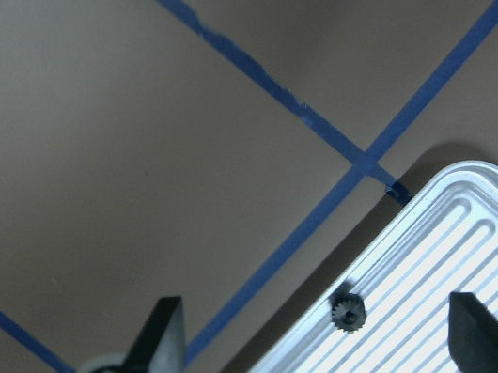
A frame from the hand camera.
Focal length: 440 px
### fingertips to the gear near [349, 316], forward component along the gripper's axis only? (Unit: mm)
104

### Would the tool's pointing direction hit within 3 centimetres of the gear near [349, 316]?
No

